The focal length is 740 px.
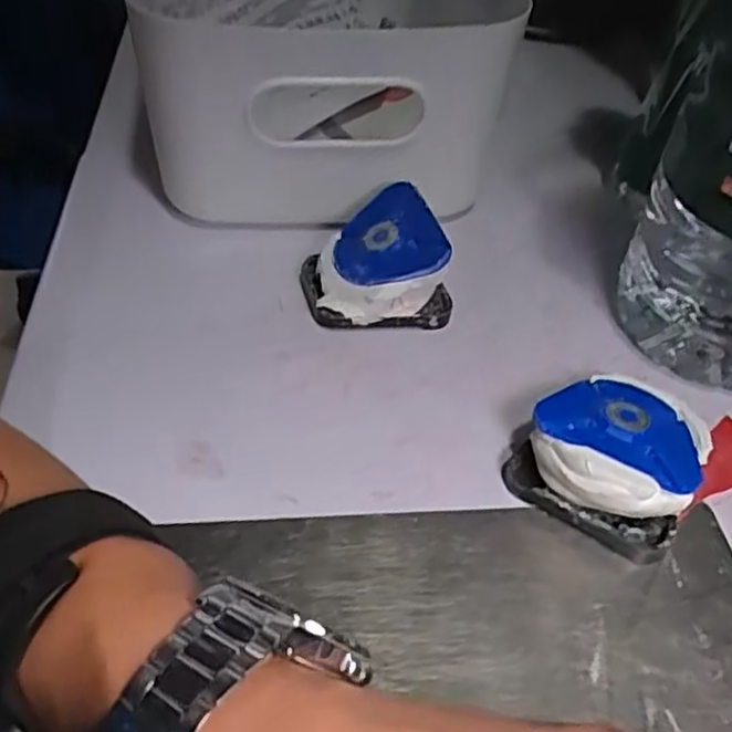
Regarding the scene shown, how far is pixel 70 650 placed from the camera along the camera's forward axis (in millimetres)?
169

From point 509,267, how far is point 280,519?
20.5 centimetres

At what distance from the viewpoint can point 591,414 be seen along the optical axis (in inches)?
11.75

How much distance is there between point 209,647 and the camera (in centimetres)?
16.3

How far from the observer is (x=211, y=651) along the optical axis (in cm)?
16.3

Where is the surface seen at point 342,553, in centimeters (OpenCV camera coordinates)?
(-0.9, 7.0, 27.7)

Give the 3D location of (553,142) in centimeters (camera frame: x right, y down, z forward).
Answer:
(13.0, -15.5, 51.5)

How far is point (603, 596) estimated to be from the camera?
0.27 m

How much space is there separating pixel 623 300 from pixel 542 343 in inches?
2.09

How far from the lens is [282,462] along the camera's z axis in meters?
0.31

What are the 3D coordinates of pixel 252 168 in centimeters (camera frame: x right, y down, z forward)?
(-5.9, -10.4, 39.0)

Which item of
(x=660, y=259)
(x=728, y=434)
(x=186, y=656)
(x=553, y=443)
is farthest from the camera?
(x=660, y=259)

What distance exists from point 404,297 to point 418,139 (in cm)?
8.8

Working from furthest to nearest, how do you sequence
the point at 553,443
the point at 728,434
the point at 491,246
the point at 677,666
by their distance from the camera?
the point at 491,246 > the point at 728,434 > the point at 553,443 > the point at 677,666

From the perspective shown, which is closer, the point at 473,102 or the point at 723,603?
the point at 723,603

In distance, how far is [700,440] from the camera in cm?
29.7

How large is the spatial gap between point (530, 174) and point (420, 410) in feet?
0.73

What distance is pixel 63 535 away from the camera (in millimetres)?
193

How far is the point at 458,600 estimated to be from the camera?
267 mm

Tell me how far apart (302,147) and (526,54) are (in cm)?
32.5

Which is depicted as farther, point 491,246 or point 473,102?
point 491,246

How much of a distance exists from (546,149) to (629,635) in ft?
1.13

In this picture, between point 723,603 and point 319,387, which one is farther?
point 319,387
